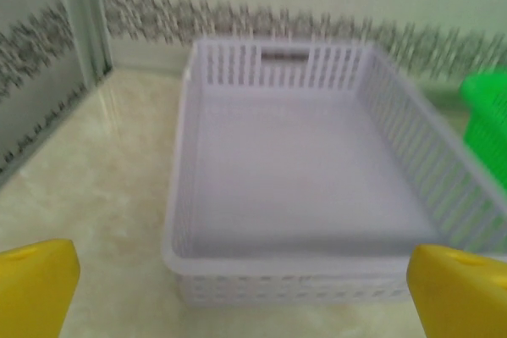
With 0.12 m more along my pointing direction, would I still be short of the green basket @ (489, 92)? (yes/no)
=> yes
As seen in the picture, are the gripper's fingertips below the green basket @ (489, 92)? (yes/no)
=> yes
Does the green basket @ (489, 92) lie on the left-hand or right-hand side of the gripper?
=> right
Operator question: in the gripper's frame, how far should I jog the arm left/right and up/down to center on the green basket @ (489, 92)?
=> right 0.287 m and down 0.050 m
